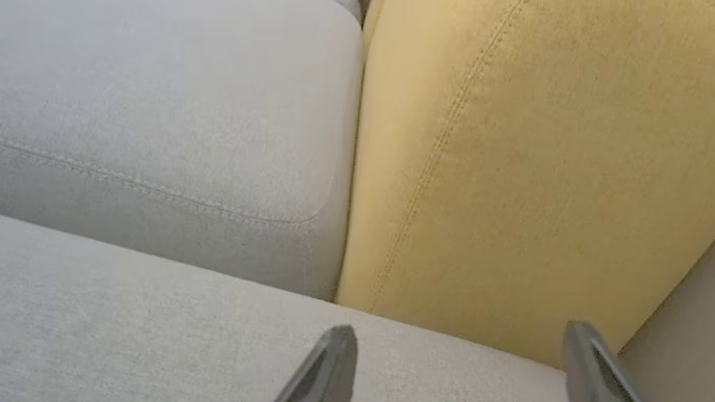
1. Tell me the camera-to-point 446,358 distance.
About 14.2 in
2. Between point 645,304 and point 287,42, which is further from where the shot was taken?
Point 287,42
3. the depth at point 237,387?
About 10.6 in
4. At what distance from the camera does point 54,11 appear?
About 26.3 in
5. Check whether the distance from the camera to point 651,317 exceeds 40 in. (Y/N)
N
